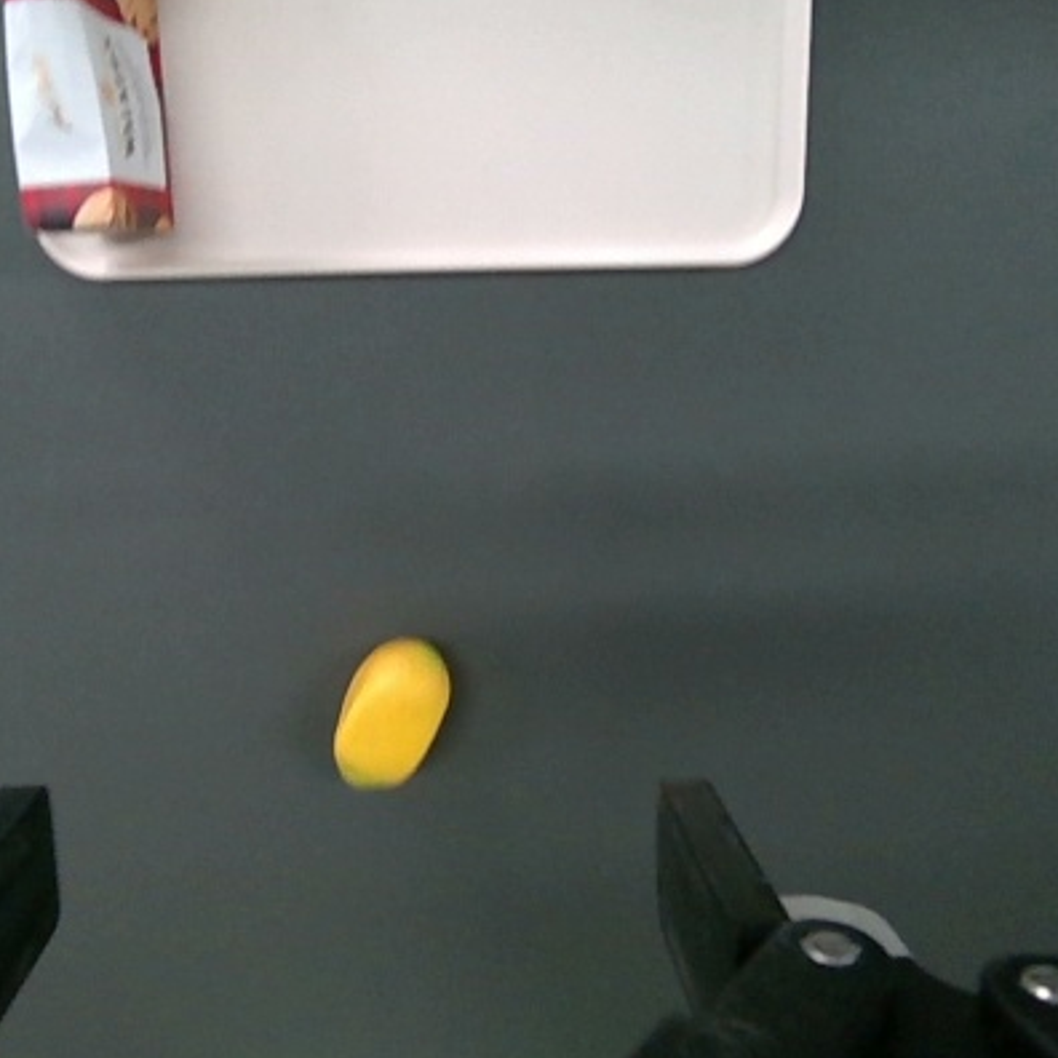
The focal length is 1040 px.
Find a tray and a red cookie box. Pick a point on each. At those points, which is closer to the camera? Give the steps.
Tray: pixel (500, 41), depth ≈ 49.2 cm
Red cookie box: pixel (78, 25), depth ≈ 42.5 cm
Depths: 42.5 < 49.2
Closer to the camera: red cookie box
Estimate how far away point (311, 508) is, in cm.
53.6
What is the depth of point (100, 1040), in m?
0.595
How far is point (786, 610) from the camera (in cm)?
54.8
